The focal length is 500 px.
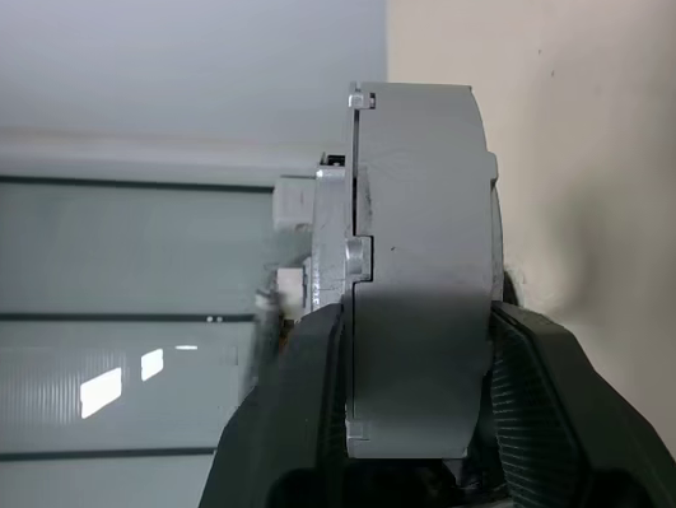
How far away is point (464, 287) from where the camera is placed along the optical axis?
91mm

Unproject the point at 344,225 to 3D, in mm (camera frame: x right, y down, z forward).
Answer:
(1, -6, 102)

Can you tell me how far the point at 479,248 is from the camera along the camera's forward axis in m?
0.092

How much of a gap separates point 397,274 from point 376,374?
19 millimetres

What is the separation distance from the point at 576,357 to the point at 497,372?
0.069ft

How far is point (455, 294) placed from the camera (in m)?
0.091

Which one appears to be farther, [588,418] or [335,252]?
[335,252]

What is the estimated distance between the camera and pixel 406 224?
0.308 feet

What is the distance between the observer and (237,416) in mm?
67

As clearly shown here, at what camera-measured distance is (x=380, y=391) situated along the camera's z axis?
94 mm

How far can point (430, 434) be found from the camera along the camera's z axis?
99 mm

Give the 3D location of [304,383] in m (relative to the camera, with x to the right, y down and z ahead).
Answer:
(-0.004, 0.018, 0.068)

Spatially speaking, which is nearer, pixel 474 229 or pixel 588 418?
pixel 588 418

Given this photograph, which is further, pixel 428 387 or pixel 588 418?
pixel 428 387

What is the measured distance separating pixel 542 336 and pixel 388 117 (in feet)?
0.179

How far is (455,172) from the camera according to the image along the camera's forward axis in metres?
0.098

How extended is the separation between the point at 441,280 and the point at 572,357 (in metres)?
0.027

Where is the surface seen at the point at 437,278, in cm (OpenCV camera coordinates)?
(1.8, 0.4, 9.1)

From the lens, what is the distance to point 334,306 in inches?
3.51

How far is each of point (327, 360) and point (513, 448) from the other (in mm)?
34

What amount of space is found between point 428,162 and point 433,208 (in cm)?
1.0
